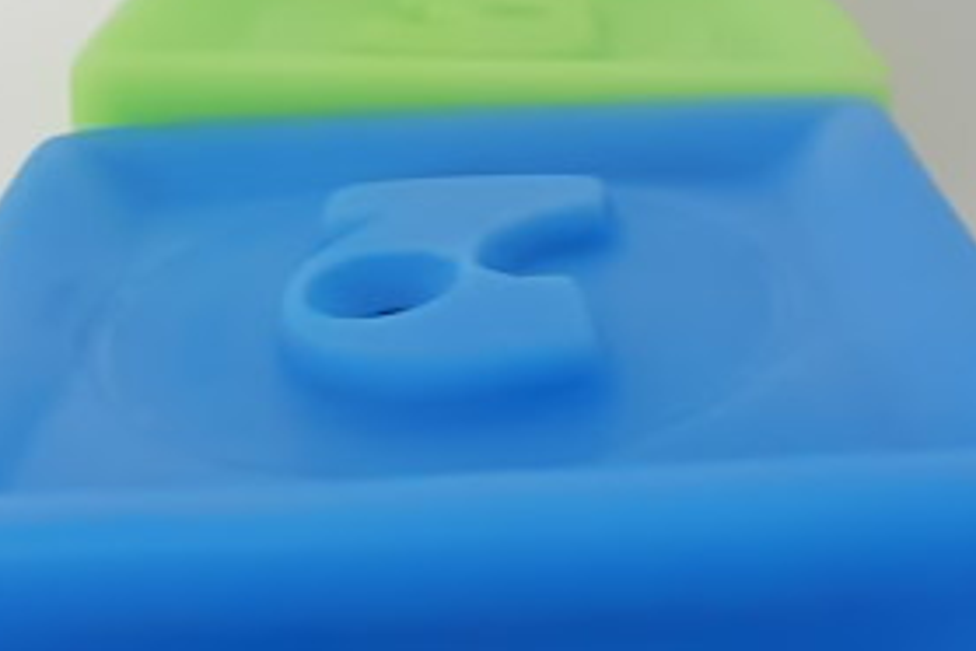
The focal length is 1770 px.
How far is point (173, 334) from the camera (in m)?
0.09
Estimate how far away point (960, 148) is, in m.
0.17
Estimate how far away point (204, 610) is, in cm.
6.9
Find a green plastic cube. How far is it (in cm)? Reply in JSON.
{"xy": [274, 12], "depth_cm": 13.5}
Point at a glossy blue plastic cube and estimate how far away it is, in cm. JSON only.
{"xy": [491, 551], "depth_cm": 6.9}
